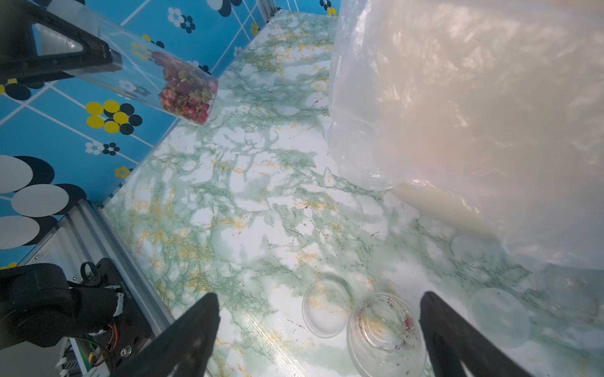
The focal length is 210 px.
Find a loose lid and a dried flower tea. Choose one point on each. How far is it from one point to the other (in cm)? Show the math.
Loose lid: pixel (325, 308), depth ≈ 29.4 cm
Dried flower tea: pixel (188, 95), depth ≈ 23.6 cm
Difference in the image plane ≈ 29.9 cm
Depth difference = 29.4 - 23.6 = 5.8 cm
Distance = √(difference in the image plane² + depth difference²) = √(29.9² + 5.8²) = 30.5 cm
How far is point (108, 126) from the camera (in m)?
0.501
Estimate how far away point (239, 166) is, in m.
0.435
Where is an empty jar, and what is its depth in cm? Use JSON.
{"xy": [385, 326], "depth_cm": 27.0}
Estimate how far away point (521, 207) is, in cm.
9.9
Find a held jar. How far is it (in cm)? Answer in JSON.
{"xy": [153, 79], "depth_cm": 21.6}
